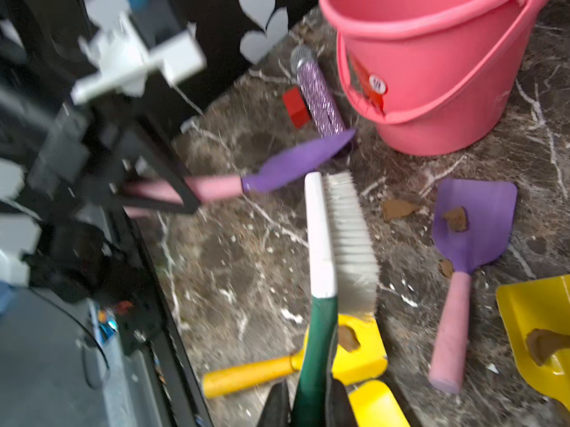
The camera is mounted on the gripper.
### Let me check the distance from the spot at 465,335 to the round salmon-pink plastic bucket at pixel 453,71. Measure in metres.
0.216m

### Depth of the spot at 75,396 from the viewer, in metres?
0.426m

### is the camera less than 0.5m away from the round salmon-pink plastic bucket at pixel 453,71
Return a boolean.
true

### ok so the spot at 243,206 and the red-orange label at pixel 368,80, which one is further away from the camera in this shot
the spot at 243,206

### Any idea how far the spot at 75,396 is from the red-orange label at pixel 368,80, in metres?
0.550m

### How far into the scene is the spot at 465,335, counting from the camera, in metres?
0.241m

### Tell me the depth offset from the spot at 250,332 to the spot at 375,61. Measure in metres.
-0.081m

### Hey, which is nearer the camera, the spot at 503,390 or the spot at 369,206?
the spot at 503,390

